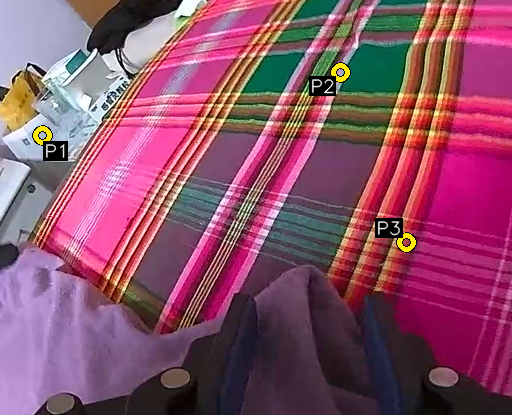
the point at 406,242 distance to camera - 0.137 m
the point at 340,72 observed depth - 0.209 m
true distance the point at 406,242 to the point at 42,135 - 1.205 m
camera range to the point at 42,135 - 1.069 m
